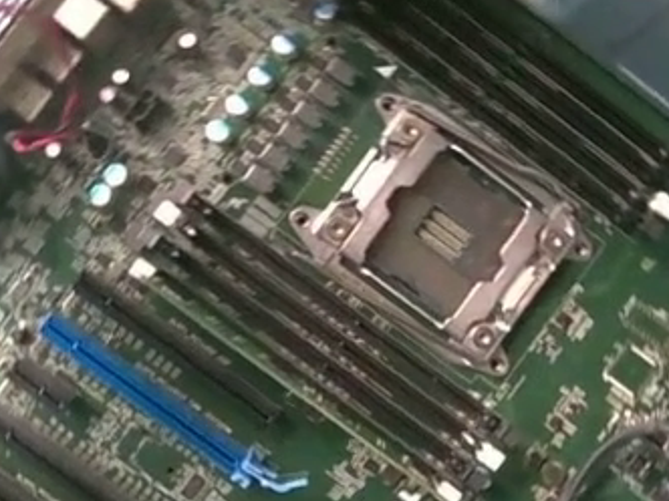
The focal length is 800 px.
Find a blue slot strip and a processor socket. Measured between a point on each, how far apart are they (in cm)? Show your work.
Blue slot strip: at (206, 439), depth: about 29.9 cm
Processor socket: at (448, 242), depth: about 31.3 cm
Offset in the image plane: about 11.9 cm
Depth offset = 31.3 - 29.9 = 1.4 cm
Distance = sqrt(offset in the image plane^2 + depth offset^2) = sqrt(11.9^2 + 1.4^2) = 12.0 cm
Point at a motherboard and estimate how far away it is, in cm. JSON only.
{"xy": [357, 254], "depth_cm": 30.3}
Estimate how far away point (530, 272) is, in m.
0.312
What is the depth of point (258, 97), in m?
0.310
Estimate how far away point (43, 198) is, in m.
0.306
